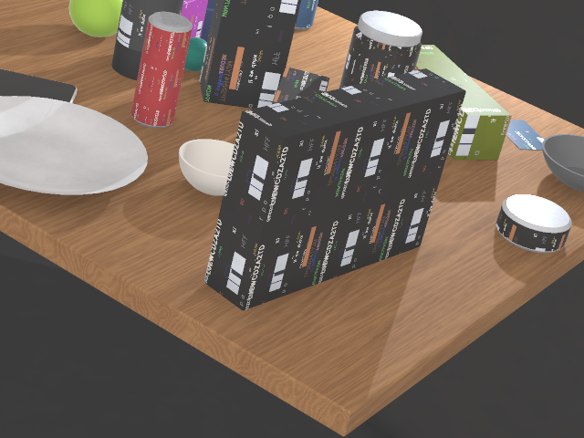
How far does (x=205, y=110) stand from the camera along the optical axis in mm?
1949

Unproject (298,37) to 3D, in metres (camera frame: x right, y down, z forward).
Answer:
(0.010, -0.262, 2.232)

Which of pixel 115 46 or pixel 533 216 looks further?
pixel 115 46

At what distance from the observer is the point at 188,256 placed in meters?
1.627

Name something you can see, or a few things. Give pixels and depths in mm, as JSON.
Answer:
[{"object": "can", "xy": [534, 224], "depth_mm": 1792}, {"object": "box", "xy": [330, 184], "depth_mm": 1561}]

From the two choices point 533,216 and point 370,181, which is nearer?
point 370,181

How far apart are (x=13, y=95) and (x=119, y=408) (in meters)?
0.917

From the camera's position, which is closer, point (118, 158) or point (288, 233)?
point (288, 233)

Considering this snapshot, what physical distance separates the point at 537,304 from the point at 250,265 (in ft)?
3.458

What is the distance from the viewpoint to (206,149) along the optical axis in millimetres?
1794

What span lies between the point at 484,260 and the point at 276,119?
0.385m

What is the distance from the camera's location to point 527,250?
180.7 cm

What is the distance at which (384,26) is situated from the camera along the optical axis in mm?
1956

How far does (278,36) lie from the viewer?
6.361ft

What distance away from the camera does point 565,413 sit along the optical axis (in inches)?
99.18

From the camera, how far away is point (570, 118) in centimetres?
236.0

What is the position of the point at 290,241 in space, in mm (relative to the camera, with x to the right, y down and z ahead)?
(-1, 23, 1558)

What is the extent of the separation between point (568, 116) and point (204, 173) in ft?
2.735
